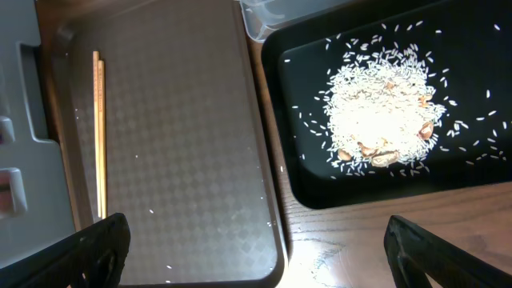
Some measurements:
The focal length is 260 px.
the brown tray at <190, 183> from gripper fingertips (centimeters) ... 25.8
lateral correction for the black tray at <472, 47> ... right
Up or down in image to aim the jaws at the black tray at <472, 47> ... up
the black tray at <472, 47> approach depth from the fingertips (centimeters) ... 19.4
